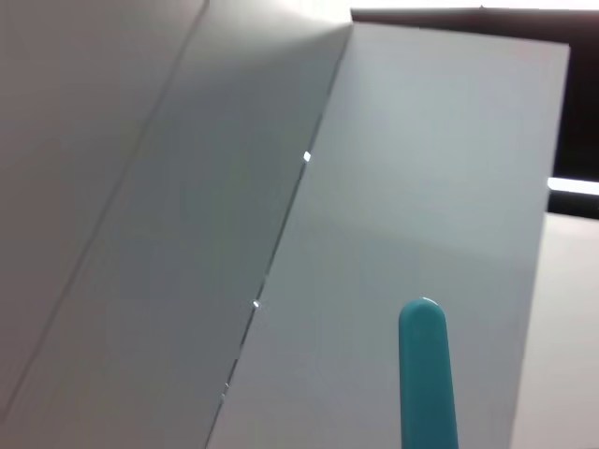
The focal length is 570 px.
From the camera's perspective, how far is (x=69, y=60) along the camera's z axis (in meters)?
0.48

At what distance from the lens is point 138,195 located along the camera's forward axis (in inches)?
23.38

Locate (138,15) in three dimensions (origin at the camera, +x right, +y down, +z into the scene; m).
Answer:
(-0.148, -0.203, 0.551)

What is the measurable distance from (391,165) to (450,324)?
296mm

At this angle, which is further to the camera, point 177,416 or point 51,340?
point 177,416

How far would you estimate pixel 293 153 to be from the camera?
96.8 cm

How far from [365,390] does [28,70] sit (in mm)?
605

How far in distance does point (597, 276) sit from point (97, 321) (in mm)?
2908

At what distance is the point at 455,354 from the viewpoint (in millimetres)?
821

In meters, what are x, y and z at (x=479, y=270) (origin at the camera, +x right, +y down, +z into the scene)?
(0.283, 0.067, 0.871)

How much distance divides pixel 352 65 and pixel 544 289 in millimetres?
2202

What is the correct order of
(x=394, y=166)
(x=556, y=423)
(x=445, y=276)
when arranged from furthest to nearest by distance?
(x=556, y=423)
(x=394, y=166)
(x=445, y=276)

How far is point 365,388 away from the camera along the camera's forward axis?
2.706 feet

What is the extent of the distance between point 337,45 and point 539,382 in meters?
2.16

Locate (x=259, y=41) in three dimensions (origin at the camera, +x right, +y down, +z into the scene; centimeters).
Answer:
(-4.6, -25.7, 79.4)

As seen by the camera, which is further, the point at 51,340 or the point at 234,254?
the point at 234,254

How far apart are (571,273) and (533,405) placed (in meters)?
0.74

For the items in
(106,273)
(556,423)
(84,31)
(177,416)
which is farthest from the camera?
(556,423)

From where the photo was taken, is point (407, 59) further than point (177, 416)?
Yes

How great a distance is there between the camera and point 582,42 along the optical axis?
283.3 centimetres

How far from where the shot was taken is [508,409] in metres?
0.77

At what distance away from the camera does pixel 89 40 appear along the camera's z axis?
49.8 cm

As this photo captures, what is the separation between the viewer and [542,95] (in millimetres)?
986
